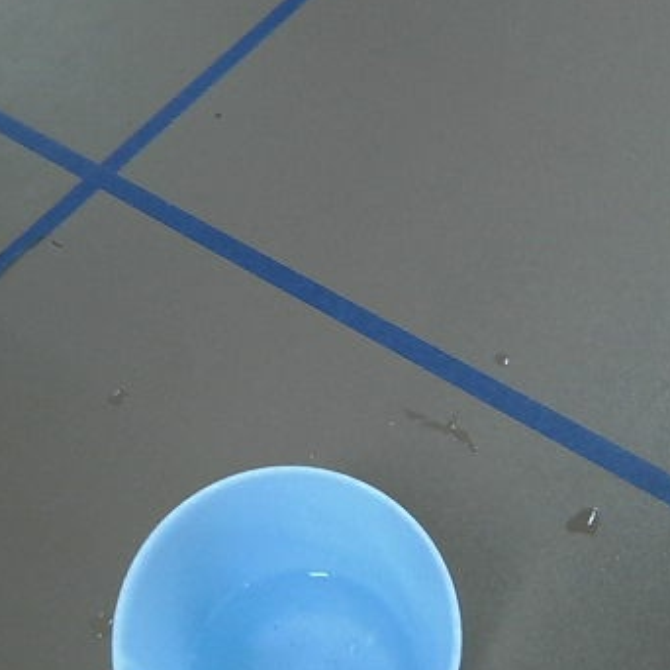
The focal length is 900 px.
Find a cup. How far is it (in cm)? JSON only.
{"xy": [288, 618], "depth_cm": 27.1}
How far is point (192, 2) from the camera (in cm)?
44.7
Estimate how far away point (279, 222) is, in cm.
36.6
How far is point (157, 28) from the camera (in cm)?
44.1
